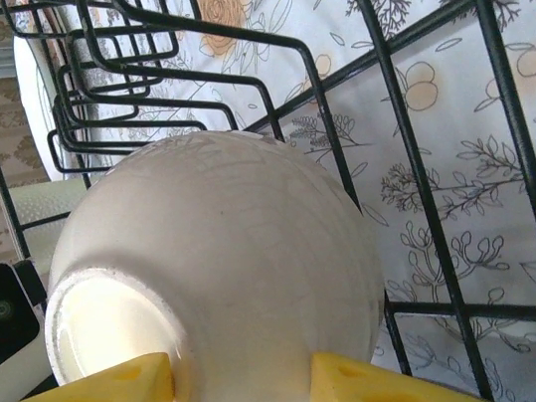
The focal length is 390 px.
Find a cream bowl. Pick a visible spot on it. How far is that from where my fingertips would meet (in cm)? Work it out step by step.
Where the fingertips would meet: at (238, 374), depth ≈ 9.3 cm
Cream bowl: at (231, 277), depth ≈ 8.7 cm
Ahead = object depth − fingertip depth = 8.7 − 9.3 = -0.6 cm
Right of the fingertips ≈ -0.2 cm
Down from the fingertips ≈ -2.4 cm
Straight-line distance = √(ahead² + right² + down²) = √((-0.6)² + (-0.2)² + (-2.4)²) = 2.5 cm
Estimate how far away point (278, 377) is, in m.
0.090
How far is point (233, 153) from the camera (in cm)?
10.8
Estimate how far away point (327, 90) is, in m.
0.155
